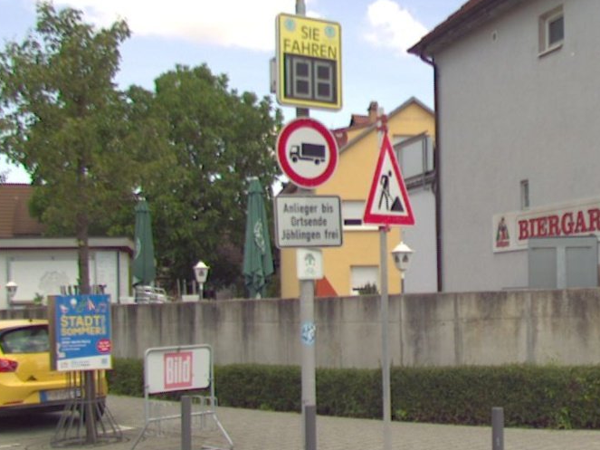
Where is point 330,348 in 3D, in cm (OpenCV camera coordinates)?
(48, 181, 1356)

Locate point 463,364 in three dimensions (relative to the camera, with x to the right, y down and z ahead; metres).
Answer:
(2.19, 1.80, 11.77)

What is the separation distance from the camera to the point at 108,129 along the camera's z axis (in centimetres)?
1037

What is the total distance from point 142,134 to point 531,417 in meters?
5.56

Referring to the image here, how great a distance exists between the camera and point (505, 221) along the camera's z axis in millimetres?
17963

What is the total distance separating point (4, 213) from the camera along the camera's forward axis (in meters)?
61.7

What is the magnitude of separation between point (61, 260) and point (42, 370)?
47.7 ft

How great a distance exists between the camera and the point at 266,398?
13471 millimetres

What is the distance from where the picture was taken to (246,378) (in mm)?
13843

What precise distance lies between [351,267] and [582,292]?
2749 centimetres

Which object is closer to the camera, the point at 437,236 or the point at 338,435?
the point at 338,435

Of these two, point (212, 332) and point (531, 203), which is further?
point (531, 203)

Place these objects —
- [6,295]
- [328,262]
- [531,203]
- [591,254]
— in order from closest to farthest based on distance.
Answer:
[591,254]
[531,203]
[6,295]
[328,262]

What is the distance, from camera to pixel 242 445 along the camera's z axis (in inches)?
395

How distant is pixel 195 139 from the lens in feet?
178

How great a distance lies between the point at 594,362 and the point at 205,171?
41.0m

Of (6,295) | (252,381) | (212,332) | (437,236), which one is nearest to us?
(252,381)

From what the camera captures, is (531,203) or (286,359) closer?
(286,359)

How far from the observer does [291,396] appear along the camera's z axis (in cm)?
1305

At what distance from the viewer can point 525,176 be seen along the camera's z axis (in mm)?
17404

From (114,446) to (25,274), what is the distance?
16441mm

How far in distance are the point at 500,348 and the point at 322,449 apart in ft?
10.3

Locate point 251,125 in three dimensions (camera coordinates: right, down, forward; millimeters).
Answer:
(-2657, -5528, 53588)
